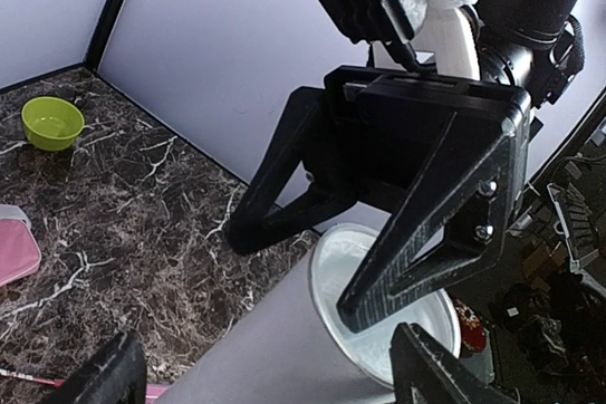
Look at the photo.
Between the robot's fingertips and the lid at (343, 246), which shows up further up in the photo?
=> The lid at (343, 246)
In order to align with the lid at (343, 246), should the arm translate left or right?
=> Right
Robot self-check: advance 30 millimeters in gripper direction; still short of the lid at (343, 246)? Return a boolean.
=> True
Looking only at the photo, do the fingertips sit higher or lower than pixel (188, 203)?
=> Lower
